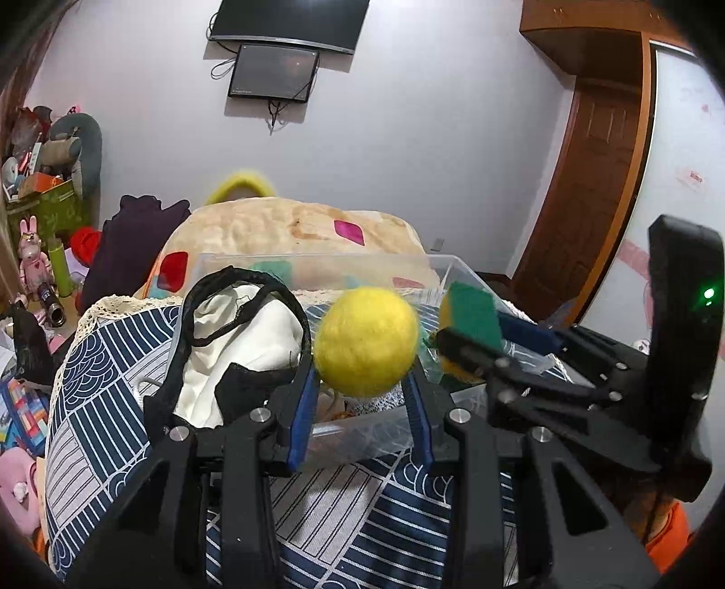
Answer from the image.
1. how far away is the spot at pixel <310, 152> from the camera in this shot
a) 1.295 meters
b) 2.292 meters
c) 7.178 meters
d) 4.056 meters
a
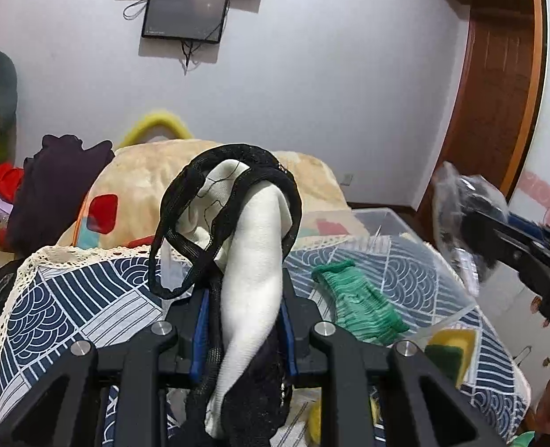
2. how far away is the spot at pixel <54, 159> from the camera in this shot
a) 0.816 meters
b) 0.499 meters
b
